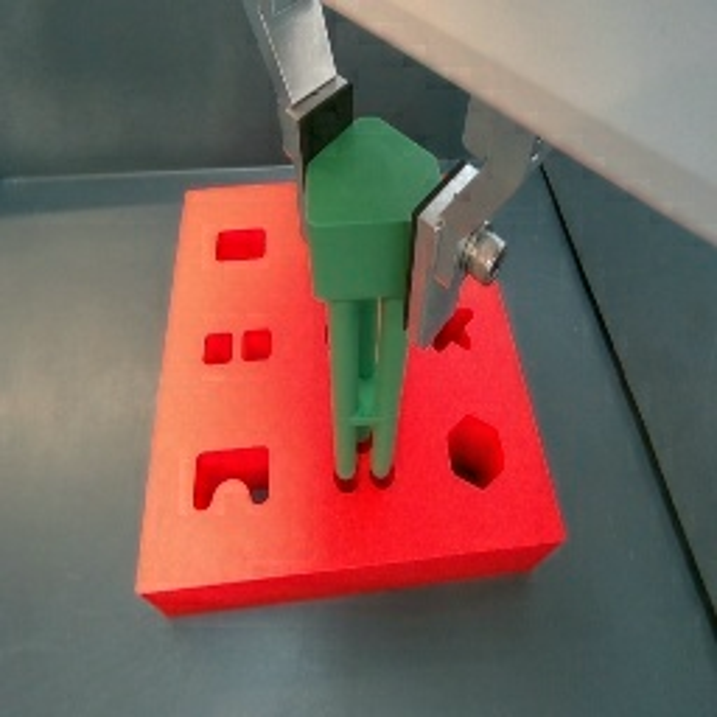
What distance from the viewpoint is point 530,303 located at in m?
0.37

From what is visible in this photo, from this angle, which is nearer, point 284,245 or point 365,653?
point 365,653

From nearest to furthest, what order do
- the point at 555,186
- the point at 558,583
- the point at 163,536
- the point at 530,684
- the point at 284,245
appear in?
the point at 163,536
the point at 530,684
the point at 558,583
the point at 284,245
the point at 555,186

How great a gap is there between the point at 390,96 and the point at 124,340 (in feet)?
0.90

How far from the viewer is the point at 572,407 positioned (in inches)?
12.85

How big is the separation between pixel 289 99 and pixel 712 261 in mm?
320

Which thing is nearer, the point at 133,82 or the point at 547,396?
the point at 547,396

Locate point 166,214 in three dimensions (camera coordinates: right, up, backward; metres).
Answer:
(-0.168, 0.099, -0.397)

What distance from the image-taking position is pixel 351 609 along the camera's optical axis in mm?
262

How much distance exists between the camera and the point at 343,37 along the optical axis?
35.9cm

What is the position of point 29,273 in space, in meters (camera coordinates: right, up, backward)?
(-0.269, 0.054, -0.363)

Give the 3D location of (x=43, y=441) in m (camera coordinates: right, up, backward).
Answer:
(-0.213, -0.043, -0.300)

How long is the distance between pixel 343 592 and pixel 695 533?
0.748ft

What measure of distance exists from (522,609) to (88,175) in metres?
0.46

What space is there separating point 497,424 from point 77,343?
12.22 inches

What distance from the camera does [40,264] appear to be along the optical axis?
1.203 ft

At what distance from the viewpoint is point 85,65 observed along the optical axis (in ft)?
1.18

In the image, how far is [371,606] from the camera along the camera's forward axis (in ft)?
0.86

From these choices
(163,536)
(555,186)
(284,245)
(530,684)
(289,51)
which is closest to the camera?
(289,51)

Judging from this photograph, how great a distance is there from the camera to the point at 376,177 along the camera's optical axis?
13.0 cm

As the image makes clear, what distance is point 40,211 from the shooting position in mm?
394

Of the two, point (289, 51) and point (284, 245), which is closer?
point (289, 51)

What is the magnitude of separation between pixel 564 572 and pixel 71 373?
35.9 cm
